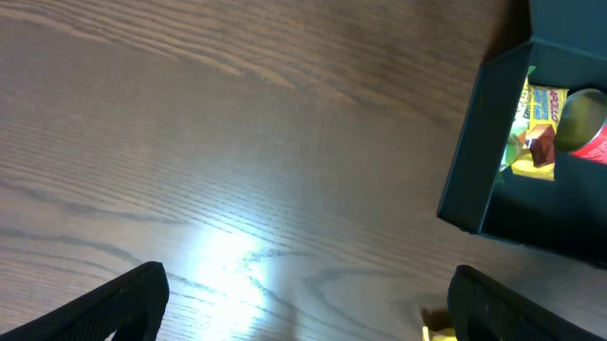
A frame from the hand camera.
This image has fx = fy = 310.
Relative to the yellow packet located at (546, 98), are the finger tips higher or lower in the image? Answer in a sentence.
The finger tips are lower in the image.

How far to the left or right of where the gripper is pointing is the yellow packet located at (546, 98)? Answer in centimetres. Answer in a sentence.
To line the gripper up with the yellow packet located at (546, 98), it needs to move 25.7 centimetres right.

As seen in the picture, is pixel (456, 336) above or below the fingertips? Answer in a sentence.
In the picture, pixel (456, 336) is below the fingertips.

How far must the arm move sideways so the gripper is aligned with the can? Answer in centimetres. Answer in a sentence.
The left/right gap between the gripper fingers and the can measures 27.4 centimetres right.

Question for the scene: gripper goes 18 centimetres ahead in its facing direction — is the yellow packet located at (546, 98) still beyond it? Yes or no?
yes

